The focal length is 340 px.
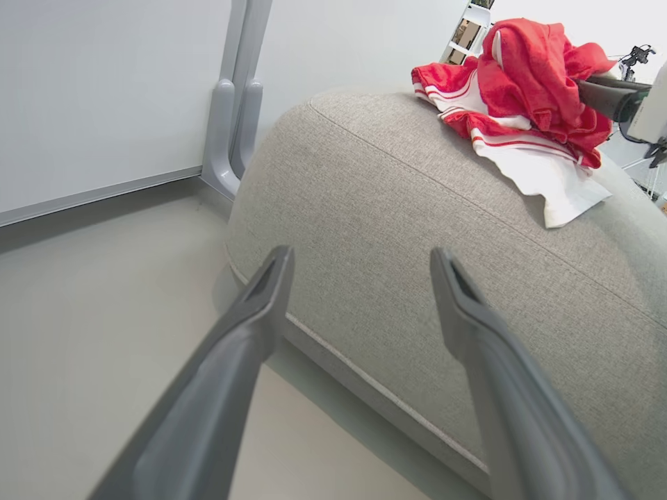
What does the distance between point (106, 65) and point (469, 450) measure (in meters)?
0.59

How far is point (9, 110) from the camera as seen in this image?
348 mm

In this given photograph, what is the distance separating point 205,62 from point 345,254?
0.39 meters

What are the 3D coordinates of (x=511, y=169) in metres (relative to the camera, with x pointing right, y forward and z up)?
(0.159, 0.290, 0.071)

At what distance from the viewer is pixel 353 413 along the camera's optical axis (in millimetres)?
459

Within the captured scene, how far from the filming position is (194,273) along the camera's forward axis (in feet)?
1.76

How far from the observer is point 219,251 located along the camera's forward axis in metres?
0.59

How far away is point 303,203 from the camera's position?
327 millimetres

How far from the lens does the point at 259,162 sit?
1.180ft

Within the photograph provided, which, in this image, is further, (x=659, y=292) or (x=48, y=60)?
(x=48, y=60)

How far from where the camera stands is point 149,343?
1.422ft

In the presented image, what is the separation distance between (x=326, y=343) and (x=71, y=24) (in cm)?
43.2

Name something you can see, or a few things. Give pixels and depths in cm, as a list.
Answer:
- grey post (233, 104): 59.5 cm
- clothing (522, 80): 29.3 cm
- grey seat (537, 301): 26.0 cm

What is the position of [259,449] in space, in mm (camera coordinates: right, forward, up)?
(-82, 389, -225)

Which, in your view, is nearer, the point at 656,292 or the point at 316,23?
the point at 656,292

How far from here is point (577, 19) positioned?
2.92 metres

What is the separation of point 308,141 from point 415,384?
0.26 metres

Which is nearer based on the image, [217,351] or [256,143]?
[217,351]
